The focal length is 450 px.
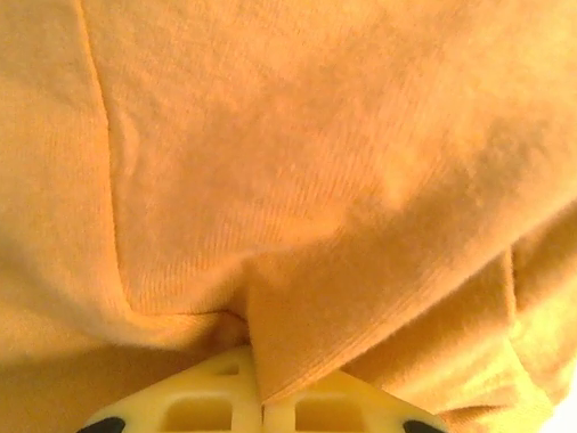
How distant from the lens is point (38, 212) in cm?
8.0

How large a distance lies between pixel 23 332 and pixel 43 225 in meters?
0.025

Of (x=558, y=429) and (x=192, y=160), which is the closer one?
(x=192, y=160)

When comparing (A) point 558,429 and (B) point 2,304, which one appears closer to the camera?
(B) point 2,304

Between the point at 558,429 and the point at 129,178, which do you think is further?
the point at 558,429

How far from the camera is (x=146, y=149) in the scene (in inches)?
3.11

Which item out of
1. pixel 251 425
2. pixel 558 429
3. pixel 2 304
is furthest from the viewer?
pixel 558 429

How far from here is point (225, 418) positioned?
0.238ft

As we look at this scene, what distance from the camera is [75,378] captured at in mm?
93

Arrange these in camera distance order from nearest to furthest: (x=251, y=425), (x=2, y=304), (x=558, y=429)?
(x=251, y=425), (x=2, y=304), (x=558, y=429)

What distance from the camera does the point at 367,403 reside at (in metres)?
0.071

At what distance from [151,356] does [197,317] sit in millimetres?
14

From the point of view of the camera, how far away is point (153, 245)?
3.28 inches

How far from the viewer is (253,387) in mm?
74

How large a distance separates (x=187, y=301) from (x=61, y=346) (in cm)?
3.0

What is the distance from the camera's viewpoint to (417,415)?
68 mm

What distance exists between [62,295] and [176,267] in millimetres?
24

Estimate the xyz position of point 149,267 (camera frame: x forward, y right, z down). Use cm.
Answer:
(8.4, -2.6, 1.0)

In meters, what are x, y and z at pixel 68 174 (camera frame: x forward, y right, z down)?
(0.079, -0.040, -0.008)

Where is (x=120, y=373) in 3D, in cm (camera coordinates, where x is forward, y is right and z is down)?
(9.4, -3.6, 3.3)

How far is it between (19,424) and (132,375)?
26mm

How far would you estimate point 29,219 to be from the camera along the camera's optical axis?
8.1cm
